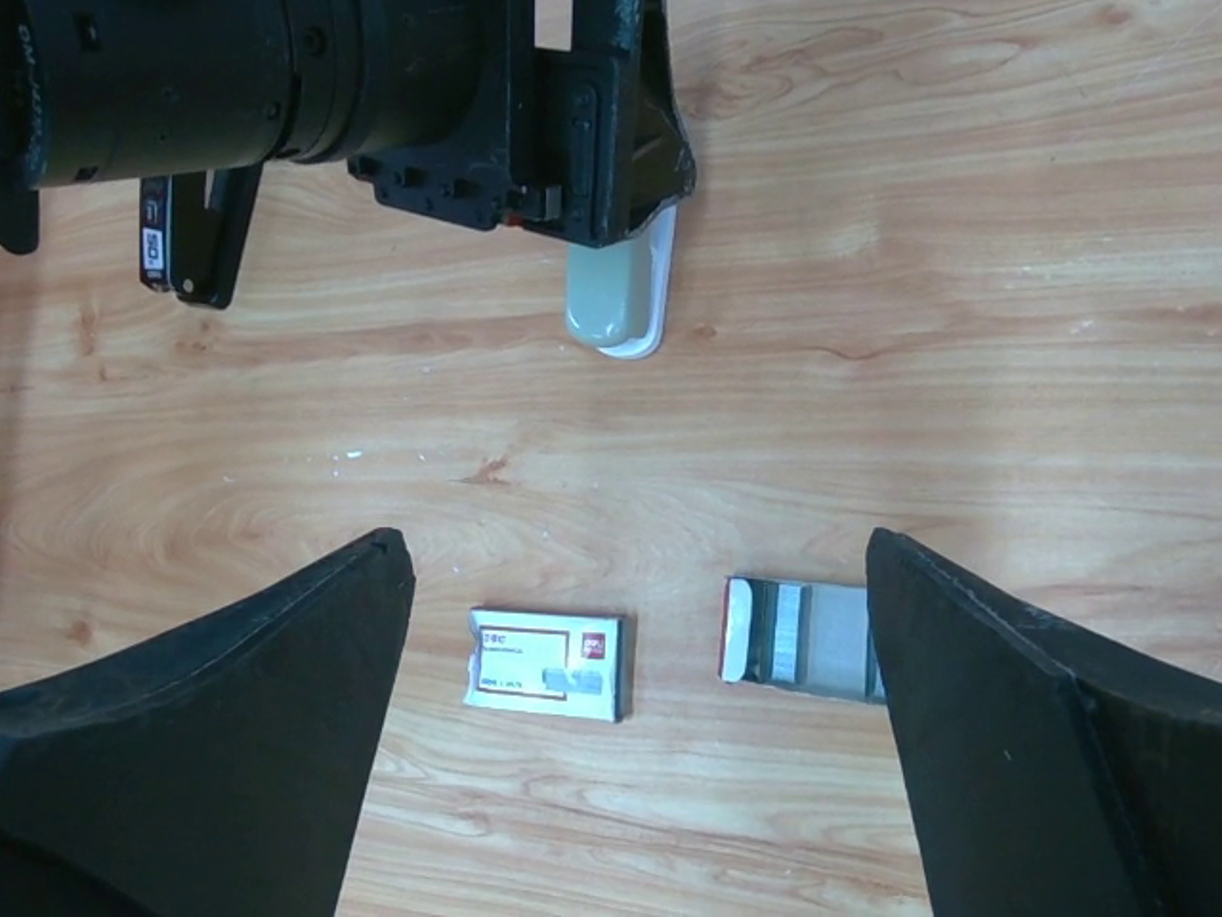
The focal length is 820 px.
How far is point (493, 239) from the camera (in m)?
0.372
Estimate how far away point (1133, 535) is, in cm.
26.7
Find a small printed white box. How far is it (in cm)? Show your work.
Pixel: (547, 658)
Edges: (543, 713), (552, 616)
Size in the image = √((552 − 543)² + (713 − 616)²) = 97 px
Physical size ≈ 3.8 cm
Distance = focal length × physical size / size in the image = 820 × 3.8 / 97 = 32.1 cm
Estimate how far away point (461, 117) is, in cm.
21.9
